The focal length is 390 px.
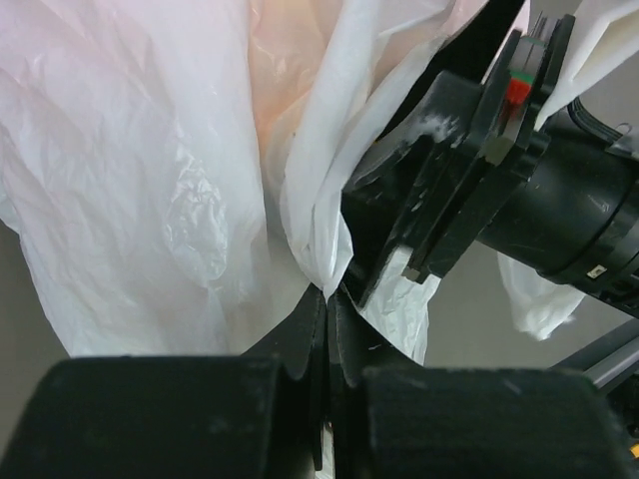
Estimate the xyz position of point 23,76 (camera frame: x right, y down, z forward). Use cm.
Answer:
(-12.6, -6.7, 16.4)

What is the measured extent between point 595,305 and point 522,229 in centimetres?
40.3

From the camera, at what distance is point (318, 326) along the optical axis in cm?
10.2

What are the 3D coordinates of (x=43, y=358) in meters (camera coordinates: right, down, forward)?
(-0.133, 0.058, 0.185)

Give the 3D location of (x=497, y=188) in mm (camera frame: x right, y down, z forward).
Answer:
(53, -15, 117)

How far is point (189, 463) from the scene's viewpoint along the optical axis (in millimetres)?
30

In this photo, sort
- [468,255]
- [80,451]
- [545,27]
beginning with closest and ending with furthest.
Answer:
1. [80,451]
2. [545,27]
3. [468,255]

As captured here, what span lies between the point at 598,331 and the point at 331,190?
0.454 meters

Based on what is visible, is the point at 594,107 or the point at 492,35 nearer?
the point at 492,35

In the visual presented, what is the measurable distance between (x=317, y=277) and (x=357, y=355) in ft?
0.179

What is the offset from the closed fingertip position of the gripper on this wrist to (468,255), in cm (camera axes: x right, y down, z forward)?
(12.7, -0.3, 19.5)

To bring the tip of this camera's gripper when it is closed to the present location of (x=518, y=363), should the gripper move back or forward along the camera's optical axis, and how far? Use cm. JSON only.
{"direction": "forward", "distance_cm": 22.1}

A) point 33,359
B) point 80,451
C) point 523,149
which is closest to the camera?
point 80,451

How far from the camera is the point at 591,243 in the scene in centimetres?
13.7

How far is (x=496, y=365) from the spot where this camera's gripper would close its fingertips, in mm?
274

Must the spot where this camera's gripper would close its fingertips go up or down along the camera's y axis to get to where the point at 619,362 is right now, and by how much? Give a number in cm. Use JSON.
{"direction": "down", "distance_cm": 12.8}

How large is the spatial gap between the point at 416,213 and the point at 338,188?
32 millimetres

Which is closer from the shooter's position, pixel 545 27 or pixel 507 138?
pixel 507 138

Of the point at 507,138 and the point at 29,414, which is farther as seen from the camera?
the point at 507,138

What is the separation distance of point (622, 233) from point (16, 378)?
0.257m

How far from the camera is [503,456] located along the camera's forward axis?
3.0 centimetres

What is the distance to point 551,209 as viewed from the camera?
13.6cm

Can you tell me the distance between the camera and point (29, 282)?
18.4 centimetres

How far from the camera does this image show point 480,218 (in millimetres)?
128

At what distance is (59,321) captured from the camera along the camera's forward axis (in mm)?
183

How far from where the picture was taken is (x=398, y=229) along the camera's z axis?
0.141 m

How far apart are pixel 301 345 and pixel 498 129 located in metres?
0.081
